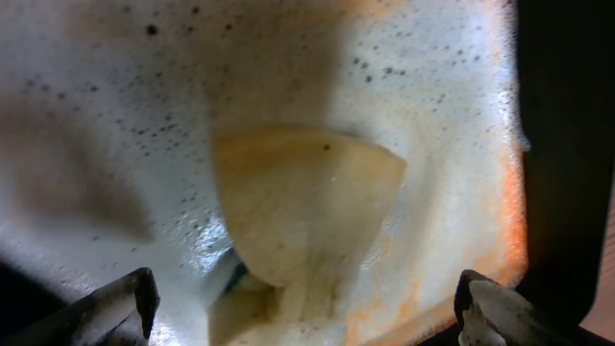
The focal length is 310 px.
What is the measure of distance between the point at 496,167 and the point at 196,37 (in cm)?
12.7

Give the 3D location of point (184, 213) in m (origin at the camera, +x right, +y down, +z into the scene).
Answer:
(-0.040, 0.014, 0.104)

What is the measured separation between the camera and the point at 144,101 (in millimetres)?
86

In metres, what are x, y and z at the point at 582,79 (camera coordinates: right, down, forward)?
(0.086, -0.028, 0.095)

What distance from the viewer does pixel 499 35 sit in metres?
0.105

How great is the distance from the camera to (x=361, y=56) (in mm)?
96

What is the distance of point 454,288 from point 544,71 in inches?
4.52

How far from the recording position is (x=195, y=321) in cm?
12.7

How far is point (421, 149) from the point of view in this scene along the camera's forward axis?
119 mm

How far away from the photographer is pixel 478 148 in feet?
0.414

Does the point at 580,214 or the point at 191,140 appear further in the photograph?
the point at 580,214

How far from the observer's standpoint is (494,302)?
0.077m

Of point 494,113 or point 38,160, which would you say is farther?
point 494,113

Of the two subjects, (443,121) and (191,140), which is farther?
(443,121)

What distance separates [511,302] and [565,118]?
0.073 m

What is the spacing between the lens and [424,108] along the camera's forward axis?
0.111 meters

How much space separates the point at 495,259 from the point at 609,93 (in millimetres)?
101
